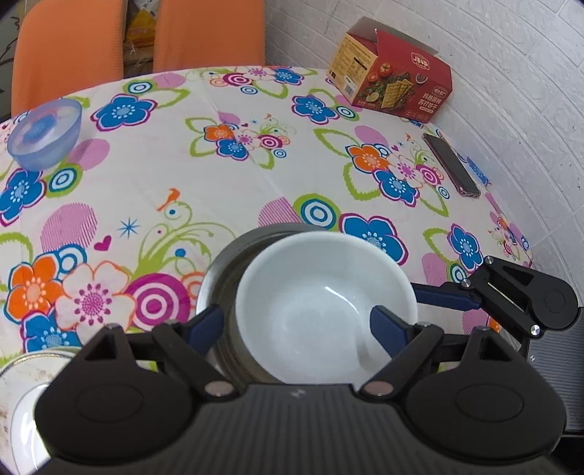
Query: If I'm looking through this camera, how far away is the spot at pixel (157,238)?
Result: 203 mm or so.
Query: Which of these two is further from the camera: the spot at pixel (427,221), the spot at pixel (392,136)?
Result: That's the spot at pixel (392,136).
Query: Which has more distance from the camera: the spot at pixel (316,283) or the spot at pixel (473,87)?
Result: It would be the spot at pixel (473,87).
Query: What's the depth of the spot at pixel (77,268) in this frame?
Result: 162 mm, roughly.
Query: What's the range from the camera to the spot at pixel (149,292)?
Result: About 179 mm from the camera.
Query: If you stretched a string from the spot at pixel (149,292) straight to the spot at pixel (427,221), how long would it be?
Result: Looks like 330 mm.
